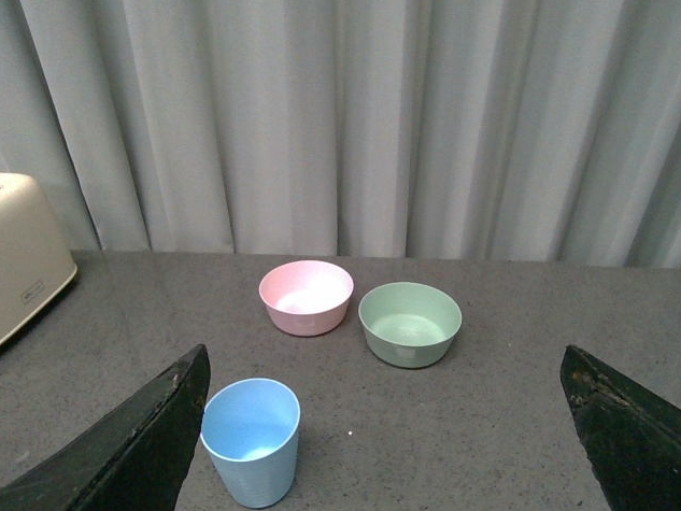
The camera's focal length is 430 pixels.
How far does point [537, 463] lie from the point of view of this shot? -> 14.9 inches or so.
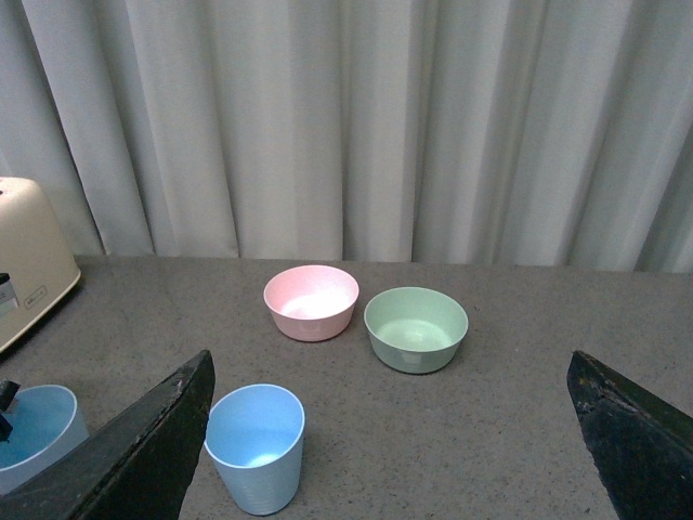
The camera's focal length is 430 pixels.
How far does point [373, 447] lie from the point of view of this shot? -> 15.8 inches or so.
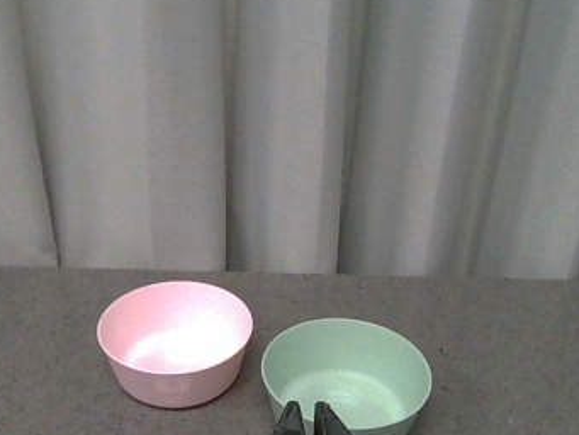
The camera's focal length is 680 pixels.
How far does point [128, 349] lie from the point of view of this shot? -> 21.2 inches or so.
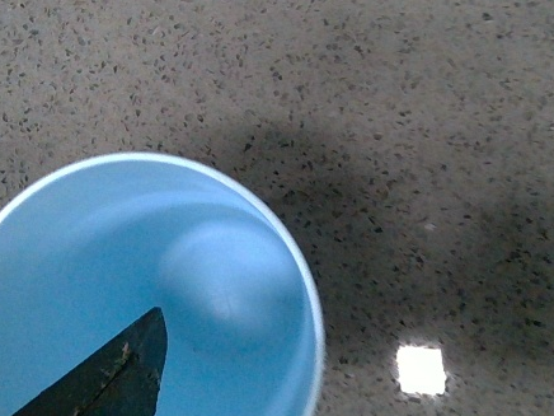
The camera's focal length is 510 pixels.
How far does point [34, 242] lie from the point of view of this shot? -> 4.6 inches or so.
